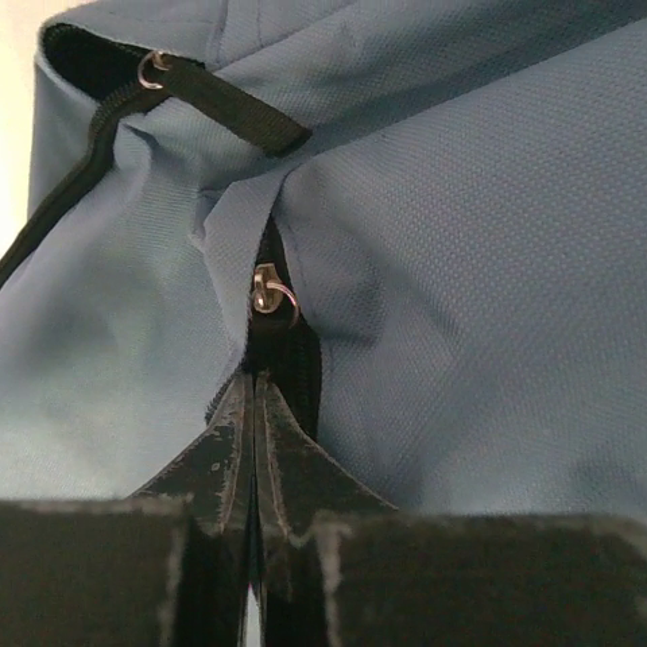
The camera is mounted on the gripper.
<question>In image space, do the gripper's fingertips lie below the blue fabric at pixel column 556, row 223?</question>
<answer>yes</answer>
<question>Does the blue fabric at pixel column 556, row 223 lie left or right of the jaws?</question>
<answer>right</answer>
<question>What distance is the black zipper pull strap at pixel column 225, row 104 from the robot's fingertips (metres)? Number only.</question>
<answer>0.072</answer>
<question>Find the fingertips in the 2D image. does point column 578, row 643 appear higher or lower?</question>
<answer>lower</answer>
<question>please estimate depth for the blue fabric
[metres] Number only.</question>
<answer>0.112</answer>
